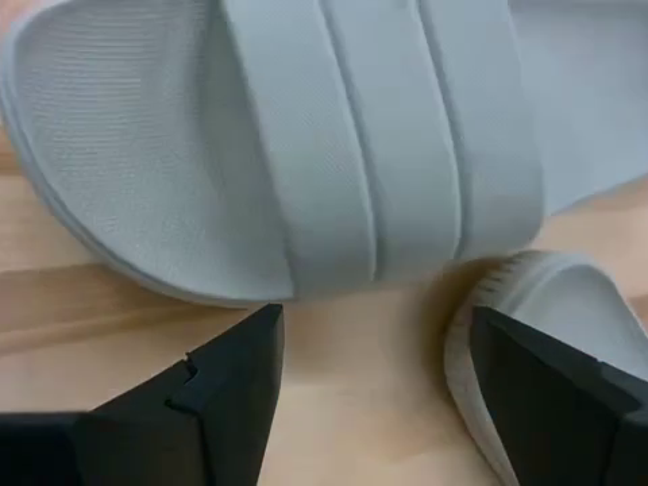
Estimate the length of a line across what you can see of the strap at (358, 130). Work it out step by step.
Actual size ≈ 6.8 cm
Edges: (263, 149), (522, 98)
Size in pixels = √((522 - 263)² + (149 - 98)²) = 264 px
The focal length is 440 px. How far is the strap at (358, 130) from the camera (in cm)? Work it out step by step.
Depth = focal length · actual size / size in pixels = 440 · 6.8 / 264 = 11.3 cm
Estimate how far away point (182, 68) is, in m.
0.13
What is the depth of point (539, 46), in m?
0.17
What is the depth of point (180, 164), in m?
0.13
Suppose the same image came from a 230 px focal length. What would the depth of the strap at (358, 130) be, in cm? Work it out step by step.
Depth = focal length · actual size / size in pixels = 230 · 6.8 / 264 = 5.9 cm
